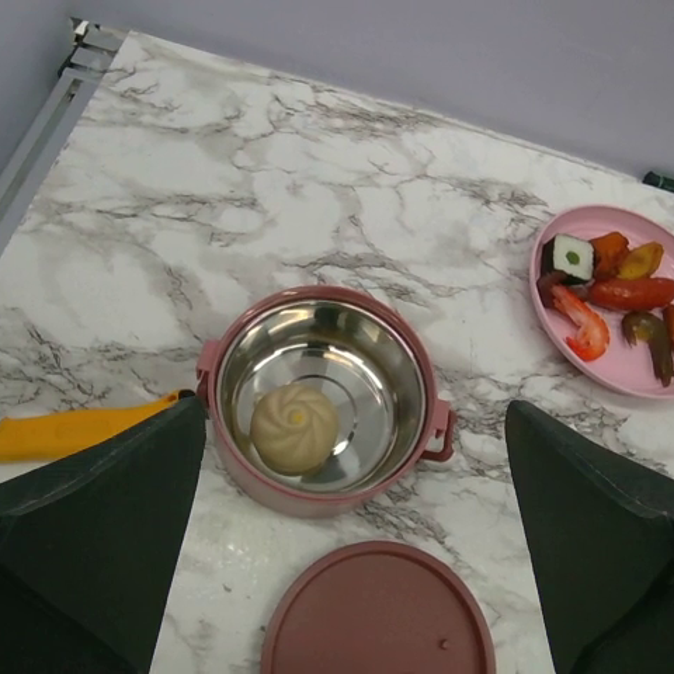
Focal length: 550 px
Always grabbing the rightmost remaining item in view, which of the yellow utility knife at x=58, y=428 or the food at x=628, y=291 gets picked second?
the yellow utility knife
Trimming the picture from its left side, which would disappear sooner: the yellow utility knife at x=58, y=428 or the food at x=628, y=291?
the yellow utility knife
